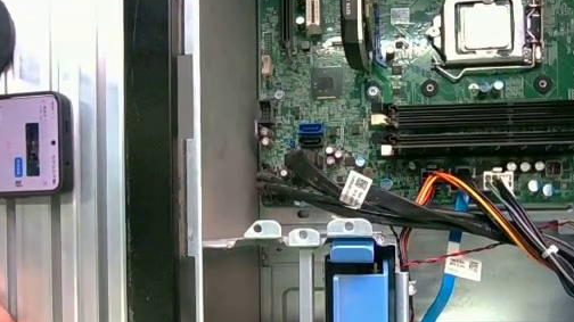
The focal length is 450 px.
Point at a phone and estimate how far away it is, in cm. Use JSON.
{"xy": [24, 126], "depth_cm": 34.4}
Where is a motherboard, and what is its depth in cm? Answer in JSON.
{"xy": [415, 63], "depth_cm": 30.8}
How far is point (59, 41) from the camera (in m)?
0.35
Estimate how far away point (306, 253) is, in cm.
17.8
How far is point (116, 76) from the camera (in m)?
0.35
